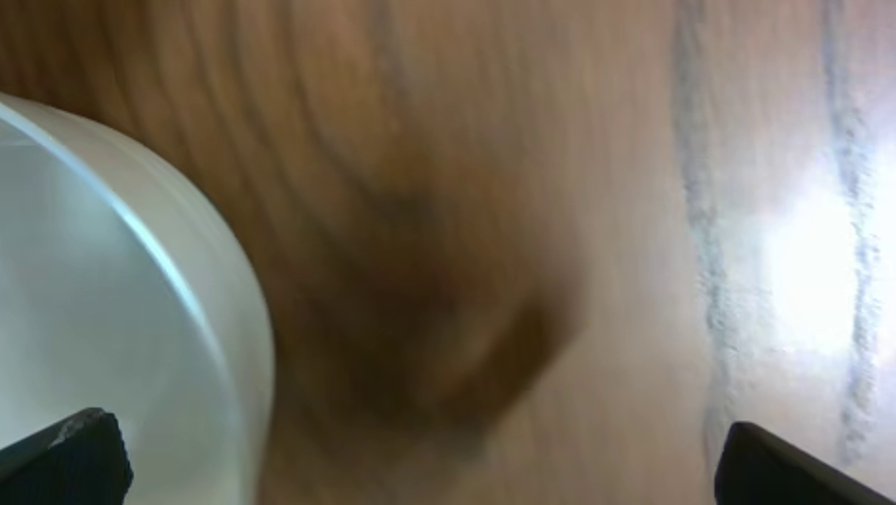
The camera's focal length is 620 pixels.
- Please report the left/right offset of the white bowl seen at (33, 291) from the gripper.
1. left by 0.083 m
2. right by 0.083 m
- 1.
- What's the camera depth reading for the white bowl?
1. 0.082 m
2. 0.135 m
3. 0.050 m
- 2.
